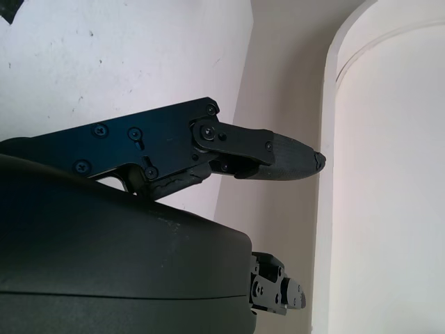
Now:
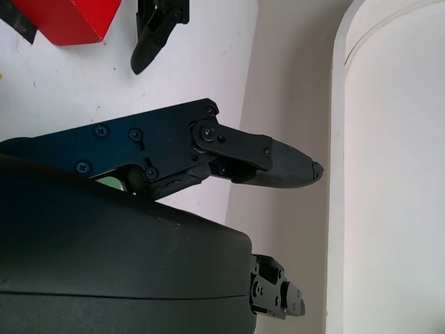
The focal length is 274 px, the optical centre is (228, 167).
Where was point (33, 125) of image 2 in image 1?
[6, 108]
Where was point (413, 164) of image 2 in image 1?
[400, 180]
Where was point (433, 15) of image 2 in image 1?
[421, 38]
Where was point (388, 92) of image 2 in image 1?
[377, 108]
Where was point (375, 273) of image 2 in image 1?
[360, 288]
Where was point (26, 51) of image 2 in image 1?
[3, 31]
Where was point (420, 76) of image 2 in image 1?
[408, 94]
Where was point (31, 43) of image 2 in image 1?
[10, 23]
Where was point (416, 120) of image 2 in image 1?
[404, 137]
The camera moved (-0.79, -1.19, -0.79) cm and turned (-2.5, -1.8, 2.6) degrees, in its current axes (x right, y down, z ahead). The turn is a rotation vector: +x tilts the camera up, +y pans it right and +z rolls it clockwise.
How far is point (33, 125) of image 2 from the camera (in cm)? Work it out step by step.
Match in image 1: (6, 108)
Lens distortion: small
With the camera's turn undone = (6, 108) rotated by (2.5, 1.8, -2.6) degrees = (15, 107)
Disparity in x = 15 − 33 = -18 px
Pixels from centre = 15 − 228 = -213 px
Depth = (focal length × move right − pixels from centre × move ahead) / disparity = (274 × (-0.79) − (-213) × (-0.79)) / (-18) = (-216.46 − 168.27) / (-18) = -384.73 / (-18) = 21.4 cm
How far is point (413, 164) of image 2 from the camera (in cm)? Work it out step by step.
Match in image 1: (400, 180)
Lens distortion: small
With the camera's turn undone = (400, 180) rotated by (2.5, 1.8, -2.6) degrees = (412, 160)
Disparity in y = 160 − 164 = -4 px, too small to triangulate
Depth by eye ≈ 83.1 cm
